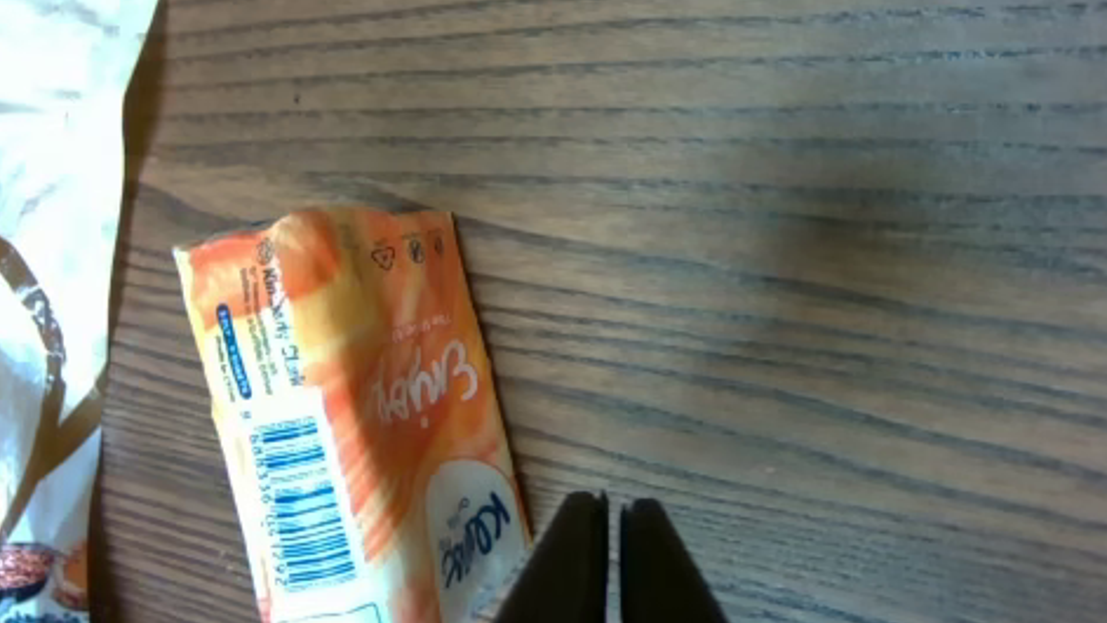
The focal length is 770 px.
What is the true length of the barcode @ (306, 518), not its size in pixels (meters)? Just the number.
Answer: 0.027
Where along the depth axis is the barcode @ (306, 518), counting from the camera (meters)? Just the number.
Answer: 0.118
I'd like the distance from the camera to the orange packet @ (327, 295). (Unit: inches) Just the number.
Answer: 4.6
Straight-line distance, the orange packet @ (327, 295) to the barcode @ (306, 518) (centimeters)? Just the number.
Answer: 3.5
